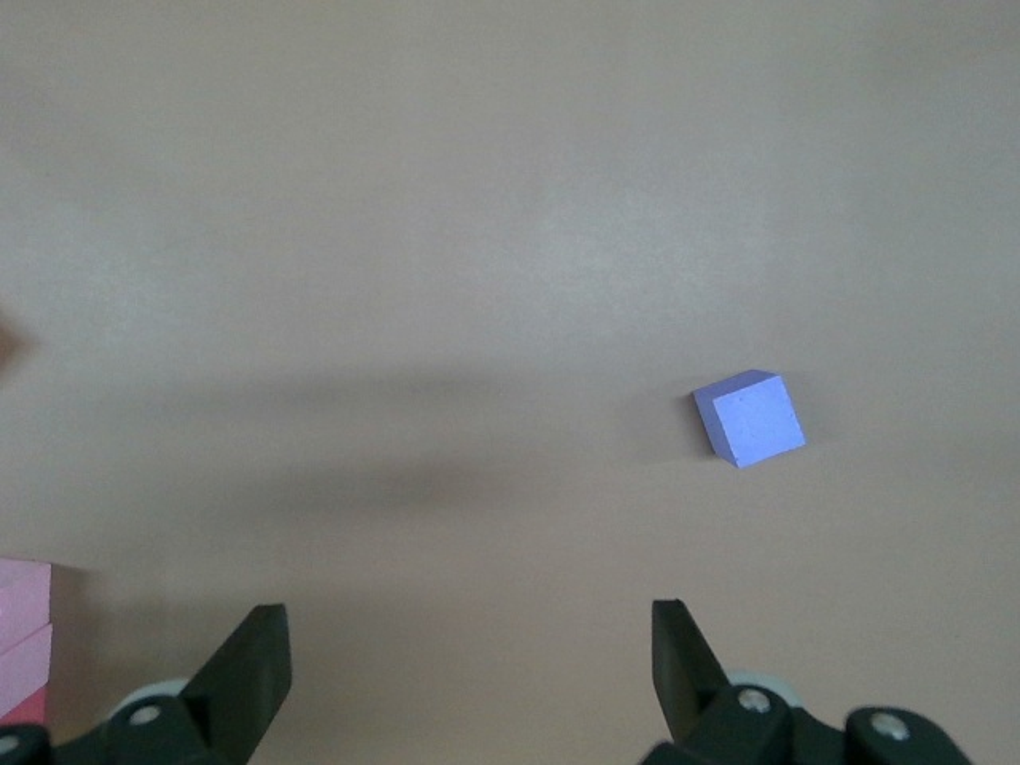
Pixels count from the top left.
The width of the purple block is 7.6 cm.
